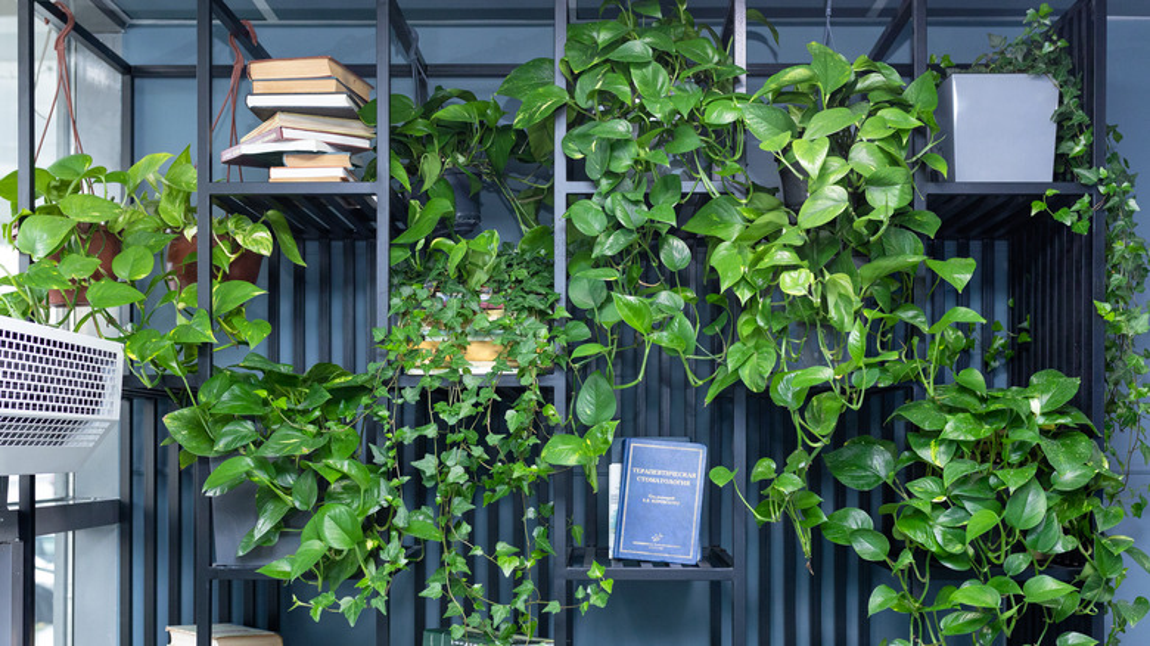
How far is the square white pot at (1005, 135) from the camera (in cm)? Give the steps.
Edge pixels: (938, 125), (1056, 125)
Real span ~ 23.8 cm
Apparent span = 1056 - 938 = 118 px
Focal length ~ 860 px
Depth = focal length * real span / apparent span = 860 * 23.8 / 118 = 173.5 cm
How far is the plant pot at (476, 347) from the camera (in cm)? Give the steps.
Edge pixels: (406, 372), (516, 362)
Real span ~ 22.3 cm
Apparent span = sqrt((516 - 406)**2 + (372 - 362)**2) = 110 px
Depth = focal length * real span / apparent span = 860 * 22.3 / 110 = 174.3 cm
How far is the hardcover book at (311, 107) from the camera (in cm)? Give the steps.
Edge pixels: (247, 107), (361, 107)
Real span ~ 23.5 cm
Apparent span = 361 - 247 = 114 px
Depth = focal length * real span / apparent span = 860 * 23.5 / 114 = 177.3 cm
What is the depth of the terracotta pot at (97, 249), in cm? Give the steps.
Edge pixels: (101, 226), (65, 307)
Real span ~ 19.1 cm
Apparent span = sqrt((101 - 65)**2 + (307 - 226)**2) = 89 px
Depth = focal length * real span / apparent span = 860 * 19.1 / 89 = 184.6 cm
